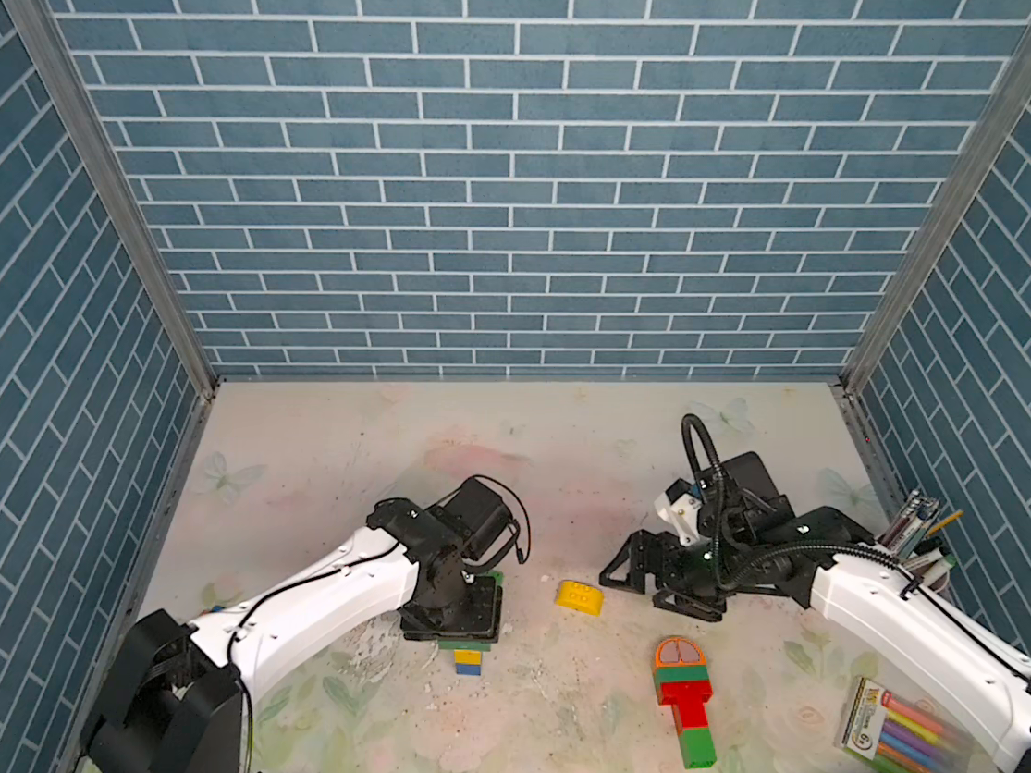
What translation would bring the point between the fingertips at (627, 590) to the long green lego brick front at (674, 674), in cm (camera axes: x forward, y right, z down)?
6.8, 7.3, 12.3
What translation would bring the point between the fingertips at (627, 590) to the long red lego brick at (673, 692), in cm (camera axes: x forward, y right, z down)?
5.9, 7.0, 14.3
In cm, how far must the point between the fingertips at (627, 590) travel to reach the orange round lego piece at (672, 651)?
14.1
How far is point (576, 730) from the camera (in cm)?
85.2
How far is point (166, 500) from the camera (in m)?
1.123
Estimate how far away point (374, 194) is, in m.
0.992
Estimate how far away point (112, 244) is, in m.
1.002
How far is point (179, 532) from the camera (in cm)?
106.6
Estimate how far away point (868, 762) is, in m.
0.818
